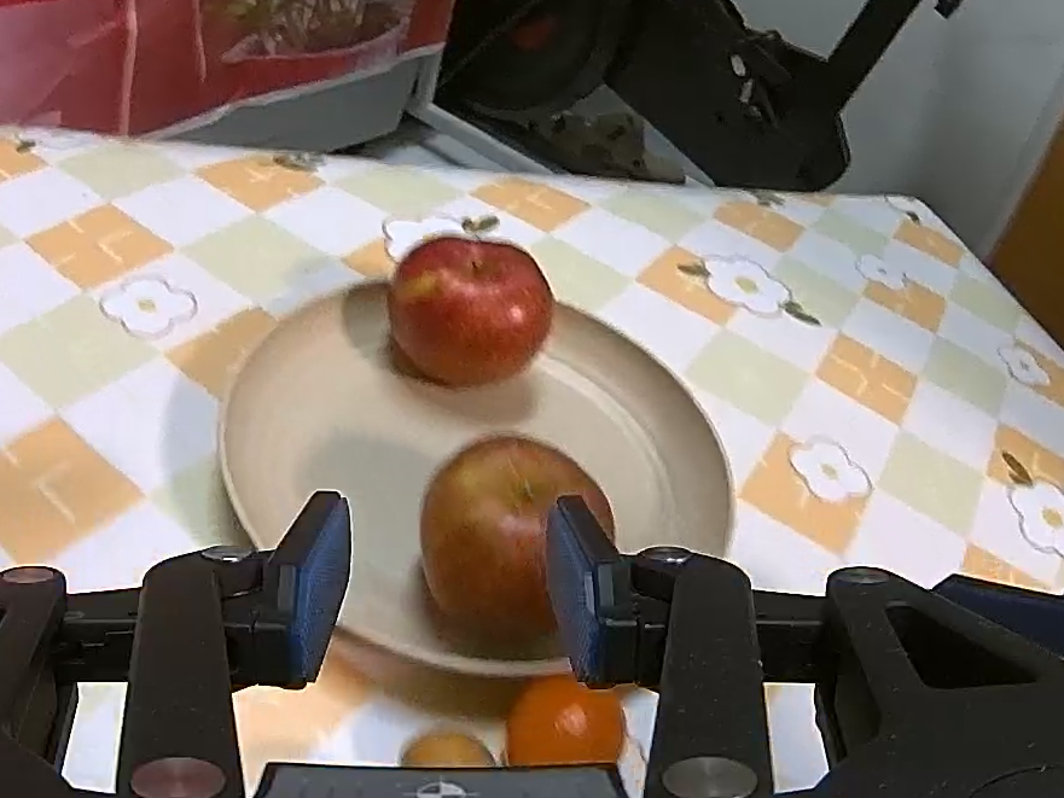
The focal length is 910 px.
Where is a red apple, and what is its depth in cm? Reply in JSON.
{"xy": [471, 310], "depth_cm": 34.7}
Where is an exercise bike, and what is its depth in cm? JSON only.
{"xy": [558, 17], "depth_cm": 137.7}
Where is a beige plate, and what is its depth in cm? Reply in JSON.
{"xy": [324, 409], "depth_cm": 35.4}
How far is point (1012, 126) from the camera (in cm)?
124.7
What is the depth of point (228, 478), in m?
0.293
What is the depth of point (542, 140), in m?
1.499
